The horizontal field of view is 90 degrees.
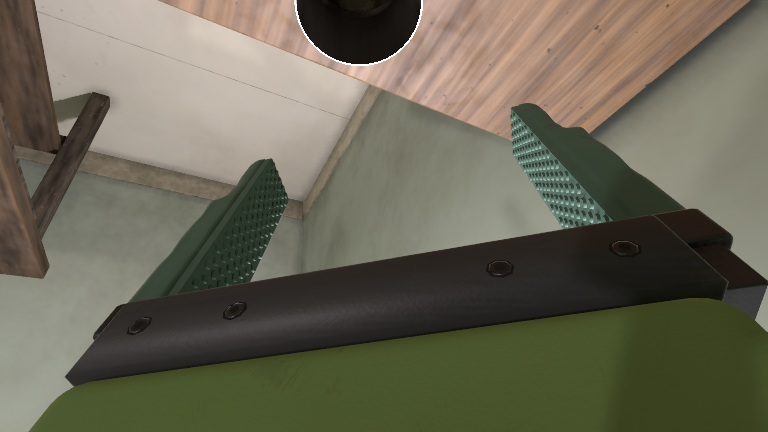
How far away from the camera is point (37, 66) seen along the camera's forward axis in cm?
90.2

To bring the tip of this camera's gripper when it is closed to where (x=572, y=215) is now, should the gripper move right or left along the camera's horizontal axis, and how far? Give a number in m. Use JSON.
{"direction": "right", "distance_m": 0.053}

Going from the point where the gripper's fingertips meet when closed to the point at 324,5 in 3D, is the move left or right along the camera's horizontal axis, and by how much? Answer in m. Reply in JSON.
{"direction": "left", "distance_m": 0.046}

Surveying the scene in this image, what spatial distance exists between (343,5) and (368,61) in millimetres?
75

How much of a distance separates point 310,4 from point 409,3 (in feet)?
0.22

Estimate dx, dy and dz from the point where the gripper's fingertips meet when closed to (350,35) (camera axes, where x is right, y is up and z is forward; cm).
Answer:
(-2.7, 10.0, 9.2)

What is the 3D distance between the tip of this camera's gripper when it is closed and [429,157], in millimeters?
676

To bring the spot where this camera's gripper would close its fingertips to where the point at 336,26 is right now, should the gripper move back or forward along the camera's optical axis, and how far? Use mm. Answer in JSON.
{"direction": "forward", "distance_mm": 92}

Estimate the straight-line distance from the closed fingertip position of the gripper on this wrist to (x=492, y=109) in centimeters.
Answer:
28.9

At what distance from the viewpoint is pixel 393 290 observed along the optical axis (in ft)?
0.23

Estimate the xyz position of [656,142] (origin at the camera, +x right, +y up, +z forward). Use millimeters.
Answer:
(289, 78, 413)

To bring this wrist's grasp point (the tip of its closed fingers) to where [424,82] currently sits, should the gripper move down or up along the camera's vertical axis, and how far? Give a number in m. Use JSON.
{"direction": "up", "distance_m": 0.109}

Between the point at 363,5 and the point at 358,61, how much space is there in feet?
0.24

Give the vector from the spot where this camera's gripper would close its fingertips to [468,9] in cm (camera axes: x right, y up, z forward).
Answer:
(7.0, 15.2, 15.5)

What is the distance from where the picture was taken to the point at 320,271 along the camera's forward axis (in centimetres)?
8.0

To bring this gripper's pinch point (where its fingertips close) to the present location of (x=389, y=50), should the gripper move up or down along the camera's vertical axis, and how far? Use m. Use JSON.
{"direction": "up", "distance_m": 0.083}

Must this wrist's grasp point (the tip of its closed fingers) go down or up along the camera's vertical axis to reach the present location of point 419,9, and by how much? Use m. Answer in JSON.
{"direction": "up", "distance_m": 0.097}

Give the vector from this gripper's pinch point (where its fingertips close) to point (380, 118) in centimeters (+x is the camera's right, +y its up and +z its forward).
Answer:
(-1.4, 26.5, 98.4)

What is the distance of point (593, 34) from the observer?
367 millimetres

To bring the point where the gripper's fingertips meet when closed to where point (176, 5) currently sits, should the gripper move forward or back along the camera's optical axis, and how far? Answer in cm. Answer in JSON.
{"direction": "forward", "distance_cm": 13.6}
